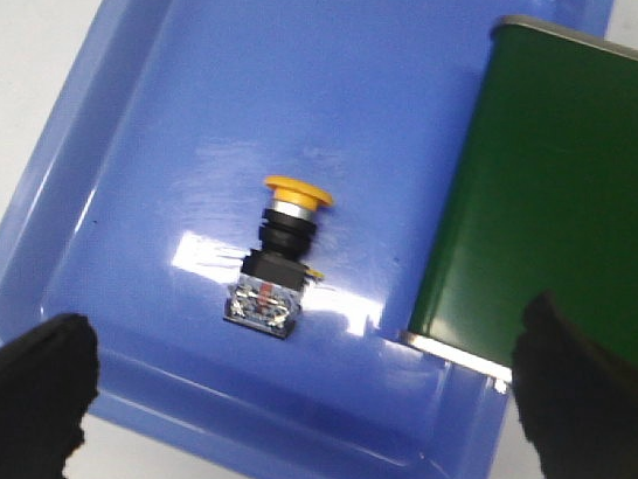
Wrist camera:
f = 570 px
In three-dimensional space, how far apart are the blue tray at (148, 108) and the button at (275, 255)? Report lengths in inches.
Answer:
4.6
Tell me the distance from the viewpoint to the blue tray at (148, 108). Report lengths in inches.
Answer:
12.6
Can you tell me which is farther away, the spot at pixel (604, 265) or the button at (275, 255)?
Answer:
button at (275, 255)
